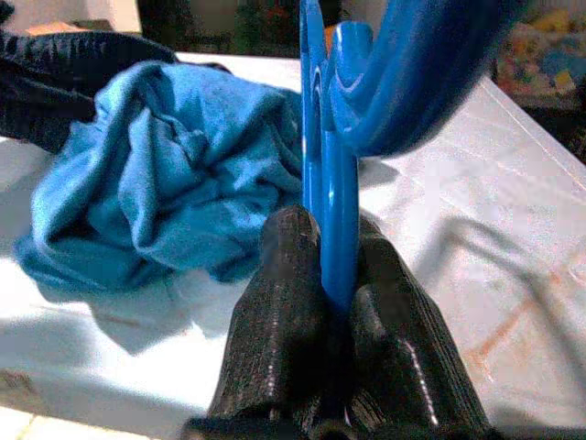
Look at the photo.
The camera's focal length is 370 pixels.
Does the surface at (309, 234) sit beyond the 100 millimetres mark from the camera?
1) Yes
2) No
2
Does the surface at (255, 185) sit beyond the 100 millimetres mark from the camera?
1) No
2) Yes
2
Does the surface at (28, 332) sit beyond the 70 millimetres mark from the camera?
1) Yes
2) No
1
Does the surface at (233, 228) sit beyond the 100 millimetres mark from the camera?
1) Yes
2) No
1
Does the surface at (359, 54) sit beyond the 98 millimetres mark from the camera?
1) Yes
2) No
2
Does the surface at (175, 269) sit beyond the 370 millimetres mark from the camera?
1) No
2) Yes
1
